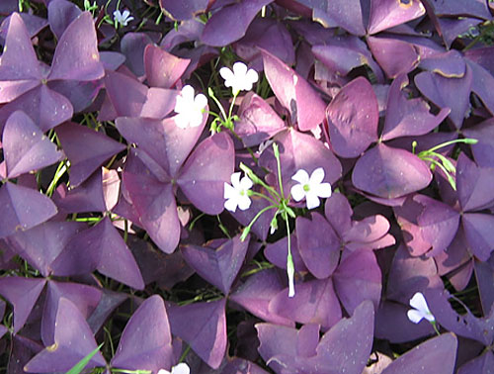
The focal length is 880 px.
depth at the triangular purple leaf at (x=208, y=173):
17.9 inches.
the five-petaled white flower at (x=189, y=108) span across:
0.8 inches.
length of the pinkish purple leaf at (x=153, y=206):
2.0 inches.
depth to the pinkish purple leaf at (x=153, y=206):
17.6 inches.
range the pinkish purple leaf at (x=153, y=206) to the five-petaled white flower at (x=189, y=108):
2.1 inches.
